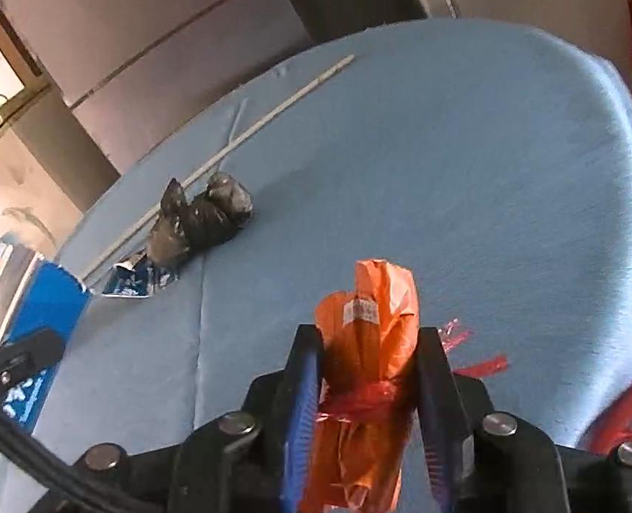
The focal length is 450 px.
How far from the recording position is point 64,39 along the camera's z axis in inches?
30.91

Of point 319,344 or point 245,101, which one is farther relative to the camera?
point 245,101

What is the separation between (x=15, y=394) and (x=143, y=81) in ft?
2.79

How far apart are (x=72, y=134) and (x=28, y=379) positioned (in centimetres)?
124.0

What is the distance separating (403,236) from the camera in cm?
32.3

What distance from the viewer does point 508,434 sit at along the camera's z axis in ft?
0.23

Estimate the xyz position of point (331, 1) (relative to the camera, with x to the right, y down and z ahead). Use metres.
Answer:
(0.037, -0.867, 1.364)

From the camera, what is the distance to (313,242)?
0.37 meters

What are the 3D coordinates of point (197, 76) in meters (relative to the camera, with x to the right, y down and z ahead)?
(-0.259, -0.375, 0.880)

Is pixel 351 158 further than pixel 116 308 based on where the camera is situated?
No

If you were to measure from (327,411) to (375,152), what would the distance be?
342mm

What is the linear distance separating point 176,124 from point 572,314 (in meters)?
0.93

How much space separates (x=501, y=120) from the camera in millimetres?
353

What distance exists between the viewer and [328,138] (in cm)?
48.7

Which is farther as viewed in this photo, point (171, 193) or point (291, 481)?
point (171, 193)

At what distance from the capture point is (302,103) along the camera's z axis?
0.60 metres

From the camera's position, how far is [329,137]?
490mm

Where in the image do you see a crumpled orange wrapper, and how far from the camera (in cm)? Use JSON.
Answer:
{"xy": [366, 363], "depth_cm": 10.7}
